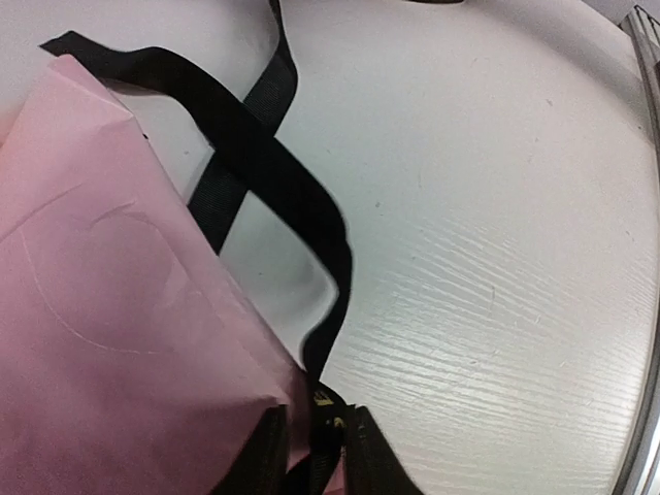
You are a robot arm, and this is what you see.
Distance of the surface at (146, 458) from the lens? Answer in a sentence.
Its depth is about 9 centimetres.
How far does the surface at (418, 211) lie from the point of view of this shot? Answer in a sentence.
It's about 17 centimetres away.
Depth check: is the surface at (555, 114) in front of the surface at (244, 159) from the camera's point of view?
No.
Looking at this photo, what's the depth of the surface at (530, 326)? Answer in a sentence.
Its depth is about 16 centimetres.
